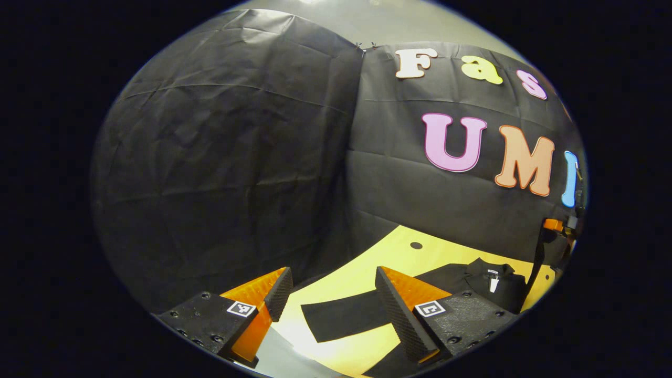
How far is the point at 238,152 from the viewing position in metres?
0.457

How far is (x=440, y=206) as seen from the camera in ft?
2.278

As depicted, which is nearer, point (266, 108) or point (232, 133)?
point (232, 133)

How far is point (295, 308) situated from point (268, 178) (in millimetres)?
486

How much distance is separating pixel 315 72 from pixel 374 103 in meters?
0.446

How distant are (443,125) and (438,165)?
0.230 meters

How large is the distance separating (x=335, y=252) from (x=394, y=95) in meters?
1.220

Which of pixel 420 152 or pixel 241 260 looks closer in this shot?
pixel 241 260

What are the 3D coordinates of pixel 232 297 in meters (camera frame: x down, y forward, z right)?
(0.076, 0.069, -0.066)

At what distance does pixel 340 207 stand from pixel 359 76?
1063 mm

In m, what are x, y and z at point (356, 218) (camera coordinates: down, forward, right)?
(0.201, 1.073, 0.135)

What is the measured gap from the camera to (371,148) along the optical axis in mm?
947

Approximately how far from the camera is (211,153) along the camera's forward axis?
38.0 centimetres

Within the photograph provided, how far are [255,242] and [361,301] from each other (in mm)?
455

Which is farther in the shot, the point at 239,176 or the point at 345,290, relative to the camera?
the point at 239,176

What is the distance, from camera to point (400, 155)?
82.8 centimetres

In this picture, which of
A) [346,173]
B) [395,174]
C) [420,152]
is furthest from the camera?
[346,173]

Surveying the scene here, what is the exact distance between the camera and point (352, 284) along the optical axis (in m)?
0.385

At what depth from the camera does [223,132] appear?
392 mm

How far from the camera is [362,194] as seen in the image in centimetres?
102.5

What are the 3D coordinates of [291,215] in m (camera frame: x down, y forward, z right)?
(0.119, 0.709, -0.196)

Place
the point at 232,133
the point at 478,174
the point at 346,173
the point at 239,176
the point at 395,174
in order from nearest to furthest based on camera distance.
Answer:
the point at 232,133 < the point at 239,176 < the point at 478,174 < the point at 395,174 < the point at 346,173

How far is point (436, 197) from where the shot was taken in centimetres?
70.9
